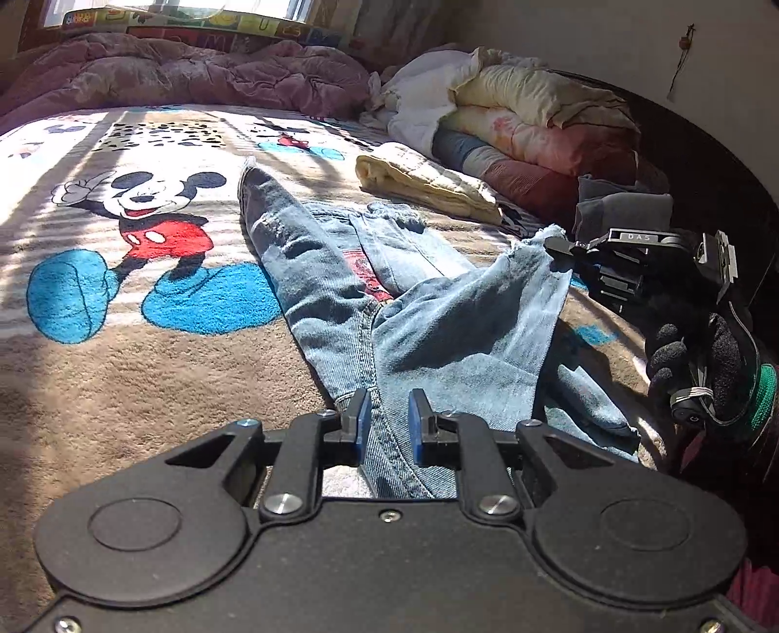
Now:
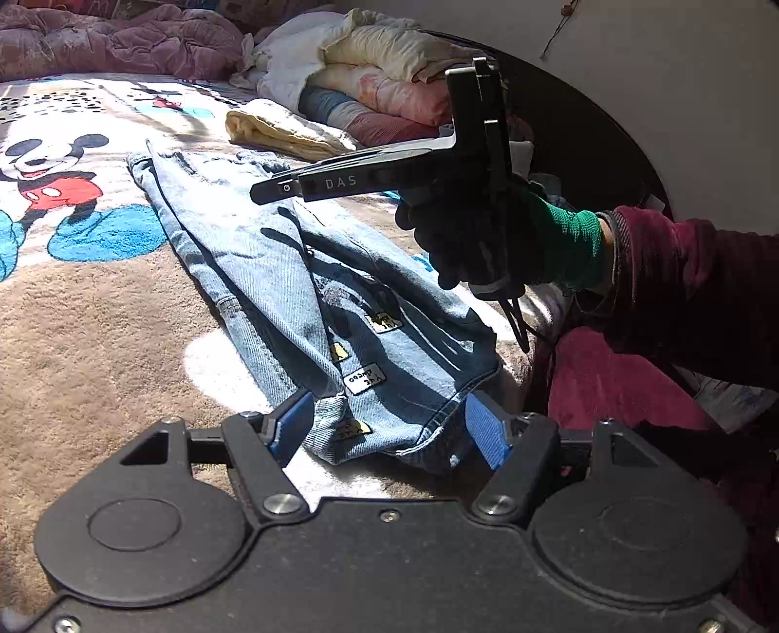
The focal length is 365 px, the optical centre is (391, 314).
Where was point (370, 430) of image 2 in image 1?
hidden
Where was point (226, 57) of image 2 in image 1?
[353, 95]
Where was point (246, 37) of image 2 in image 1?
[372, 75]
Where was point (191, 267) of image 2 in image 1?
[307, 351]
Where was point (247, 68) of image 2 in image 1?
[375, 107]
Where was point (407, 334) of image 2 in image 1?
hidden
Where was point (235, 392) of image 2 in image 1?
hidden
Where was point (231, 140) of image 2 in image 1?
[362, 187]
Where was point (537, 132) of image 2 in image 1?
[672, 181]
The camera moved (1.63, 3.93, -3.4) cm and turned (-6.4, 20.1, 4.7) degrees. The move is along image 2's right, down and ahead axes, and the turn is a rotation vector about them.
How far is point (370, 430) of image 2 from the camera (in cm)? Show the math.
In image 1: hidden, so can't triangulate
Depth by eye ~ 19.0 cm
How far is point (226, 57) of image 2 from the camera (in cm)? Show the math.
In image 1: (353, 95)
Lens distortion: too large to triangulate
Depth by eye ~ 105.6 cm
